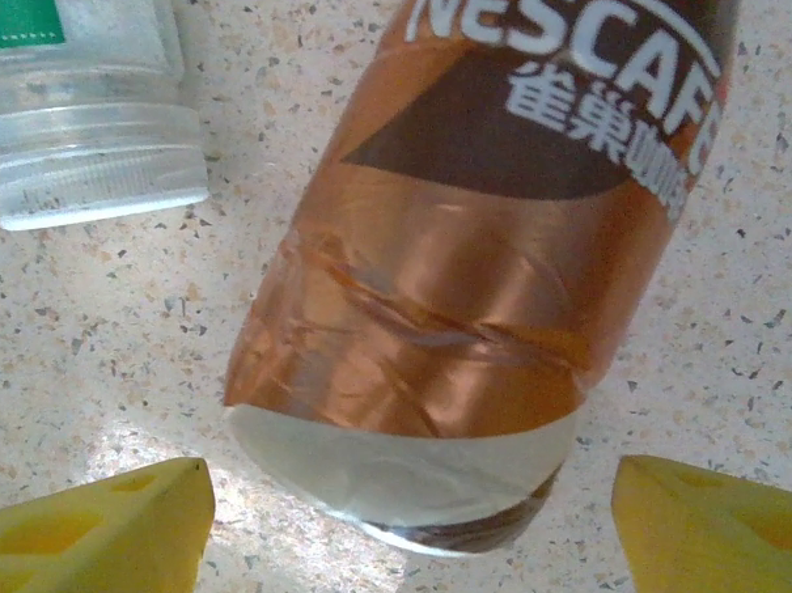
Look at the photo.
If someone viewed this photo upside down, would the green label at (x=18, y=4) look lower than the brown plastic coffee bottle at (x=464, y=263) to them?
yes
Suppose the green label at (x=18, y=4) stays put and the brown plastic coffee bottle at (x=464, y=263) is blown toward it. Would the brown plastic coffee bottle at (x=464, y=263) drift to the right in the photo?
no
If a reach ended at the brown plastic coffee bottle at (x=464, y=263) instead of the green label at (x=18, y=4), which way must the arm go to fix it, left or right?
left
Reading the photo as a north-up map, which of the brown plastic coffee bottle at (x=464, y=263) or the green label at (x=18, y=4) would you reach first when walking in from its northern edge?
the green label
